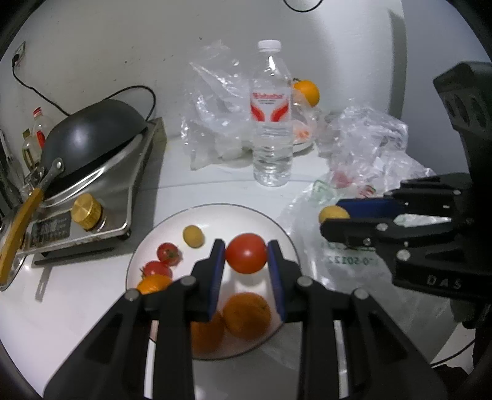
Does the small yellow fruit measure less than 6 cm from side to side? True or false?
True.

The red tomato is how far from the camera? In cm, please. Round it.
11 cm.

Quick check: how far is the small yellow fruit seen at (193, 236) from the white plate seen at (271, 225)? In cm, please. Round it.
9 cm.

